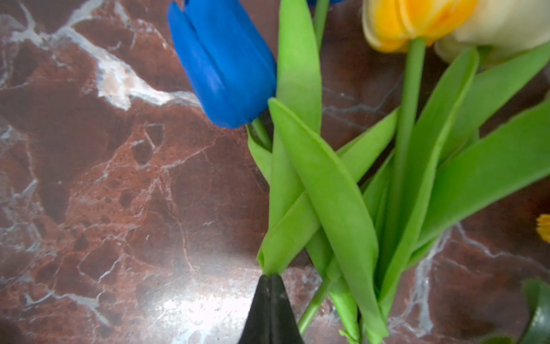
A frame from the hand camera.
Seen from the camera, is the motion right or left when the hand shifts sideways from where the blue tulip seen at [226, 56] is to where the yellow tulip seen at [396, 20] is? right
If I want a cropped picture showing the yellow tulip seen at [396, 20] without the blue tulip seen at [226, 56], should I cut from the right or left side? left
